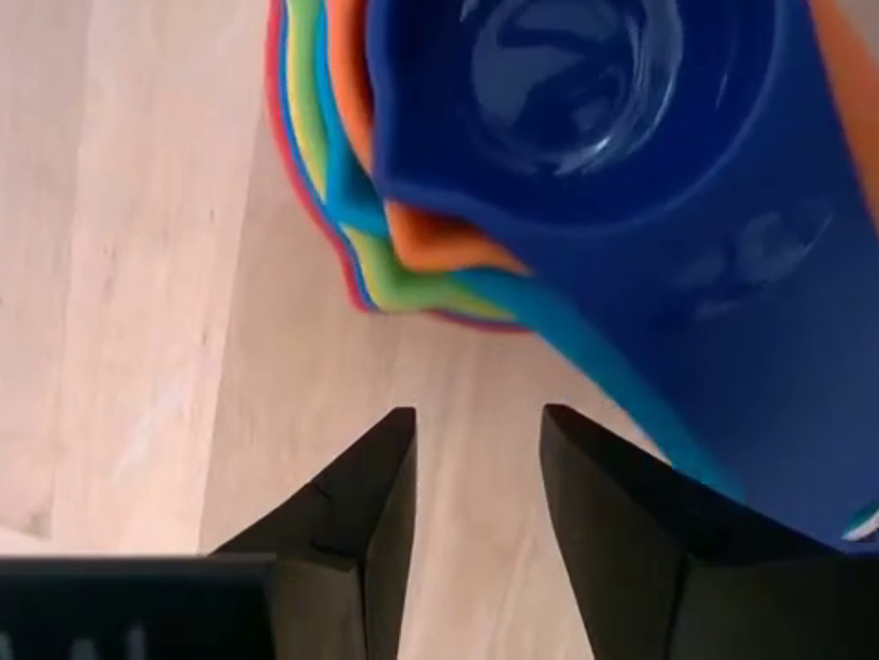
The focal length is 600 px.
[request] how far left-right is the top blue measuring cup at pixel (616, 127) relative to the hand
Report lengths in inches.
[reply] 0.6 to the right
